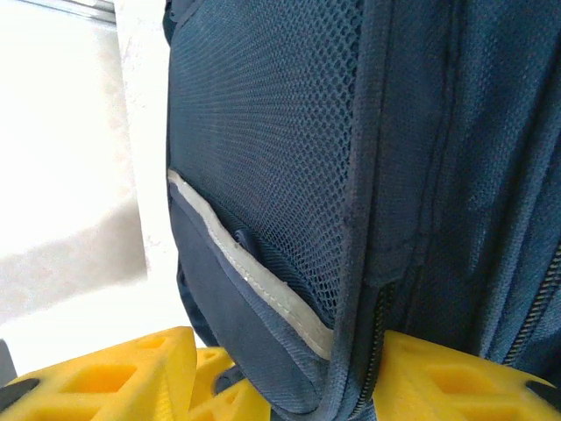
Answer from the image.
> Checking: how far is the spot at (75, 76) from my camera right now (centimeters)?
63.6 cm.
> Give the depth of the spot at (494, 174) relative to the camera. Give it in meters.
0.082 m.
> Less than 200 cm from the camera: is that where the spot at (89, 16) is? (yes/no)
Yes.
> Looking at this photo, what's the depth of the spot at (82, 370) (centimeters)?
6.8 cm.
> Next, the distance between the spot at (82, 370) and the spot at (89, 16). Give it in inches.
30.5 in.
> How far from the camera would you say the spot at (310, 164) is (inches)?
3.4 in.
